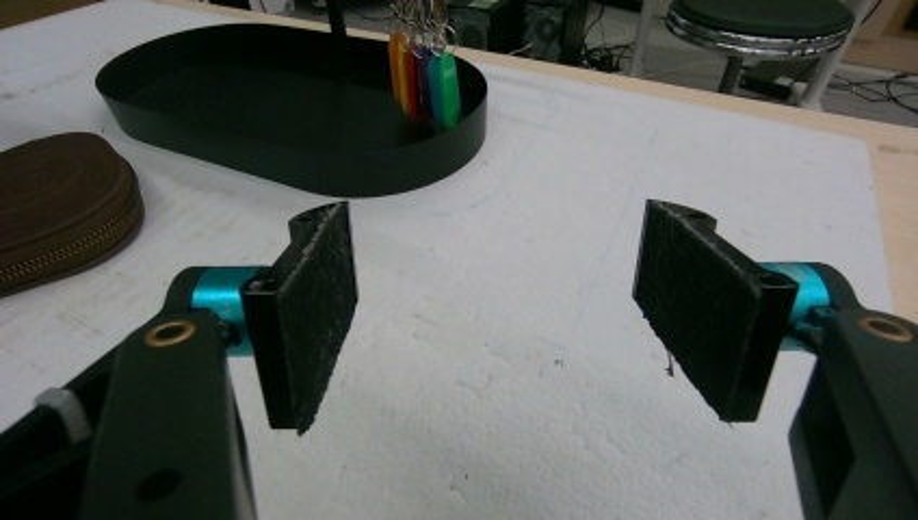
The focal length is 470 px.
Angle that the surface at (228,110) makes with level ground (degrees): 1 degree
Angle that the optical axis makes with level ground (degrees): 44 degrees
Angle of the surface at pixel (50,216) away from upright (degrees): 88 degrees
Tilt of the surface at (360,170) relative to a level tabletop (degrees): 89 degrees
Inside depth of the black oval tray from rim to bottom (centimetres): 2.7 centimetres
